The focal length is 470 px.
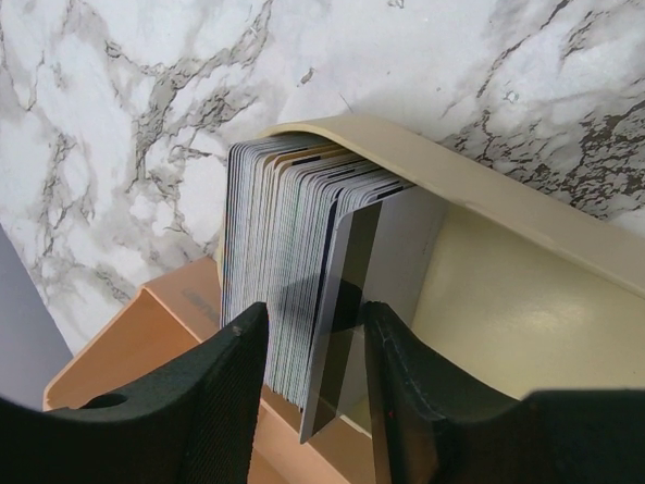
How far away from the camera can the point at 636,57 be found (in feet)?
0.416

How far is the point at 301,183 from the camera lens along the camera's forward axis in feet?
0.416

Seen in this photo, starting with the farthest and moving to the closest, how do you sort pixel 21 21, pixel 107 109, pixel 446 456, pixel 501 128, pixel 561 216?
pixel 21 21
pixel 107 109
pixel 501 128
pixel 561 216
pixel 446 456

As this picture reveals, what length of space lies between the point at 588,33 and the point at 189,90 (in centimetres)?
17.2

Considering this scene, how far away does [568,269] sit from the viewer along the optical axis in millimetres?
152

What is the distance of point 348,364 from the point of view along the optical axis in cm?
15.7

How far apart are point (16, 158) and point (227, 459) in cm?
35.6

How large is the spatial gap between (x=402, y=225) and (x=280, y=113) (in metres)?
0.088

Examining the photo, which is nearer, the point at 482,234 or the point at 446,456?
the point at 446,456

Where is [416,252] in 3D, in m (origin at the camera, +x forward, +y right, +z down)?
(0.164, 0.033, 0.004)

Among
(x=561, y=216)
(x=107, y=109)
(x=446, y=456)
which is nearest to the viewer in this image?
(x=446, y=456)

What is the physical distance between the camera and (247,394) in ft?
0.367

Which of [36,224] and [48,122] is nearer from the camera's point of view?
[48,122]

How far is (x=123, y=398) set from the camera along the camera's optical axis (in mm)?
74

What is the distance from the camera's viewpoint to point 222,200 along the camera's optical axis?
0.796 ft

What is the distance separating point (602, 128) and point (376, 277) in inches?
3.17

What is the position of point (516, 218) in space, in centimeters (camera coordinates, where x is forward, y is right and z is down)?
(11.6, 4.8, -0.6)

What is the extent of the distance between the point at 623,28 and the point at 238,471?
0.492 ft

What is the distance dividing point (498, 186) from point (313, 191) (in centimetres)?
5.6

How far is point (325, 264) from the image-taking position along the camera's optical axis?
129 mm

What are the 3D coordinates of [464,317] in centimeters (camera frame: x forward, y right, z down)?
(17.9, 5.5, 2.9)

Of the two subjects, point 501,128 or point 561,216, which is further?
point 501,128

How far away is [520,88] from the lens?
5.76 inches
